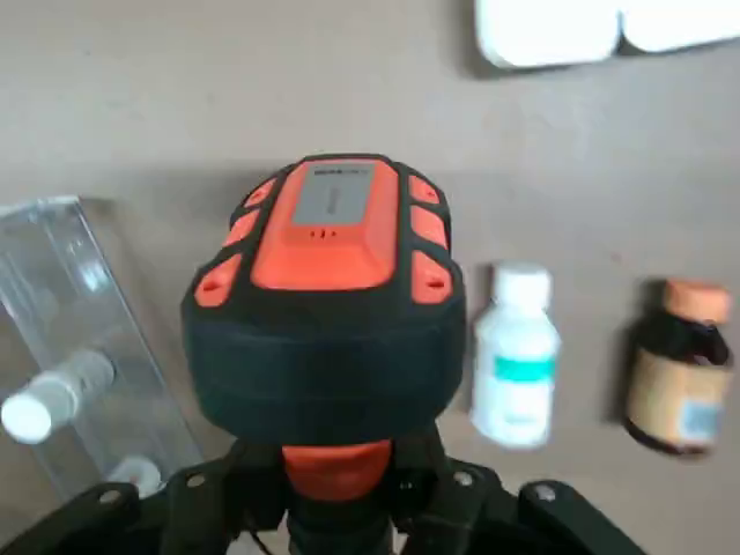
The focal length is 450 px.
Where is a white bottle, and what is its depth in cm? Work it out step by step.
Location: (517, 357)
Edges: (504, 446), (525, 270)
Size in pixels = √((525 − 504)² + (446 − 270)²) = 177 px
Actual size ≈ 10.2 cm
Distance = focal length × actual size ÷ size in pixels = 450 × 10.2 ÷ 177 = 25.9 cm
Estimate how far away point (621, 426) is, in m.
0.298
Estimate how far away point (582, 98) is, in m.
0.240
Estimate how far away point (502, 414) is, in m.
0.250
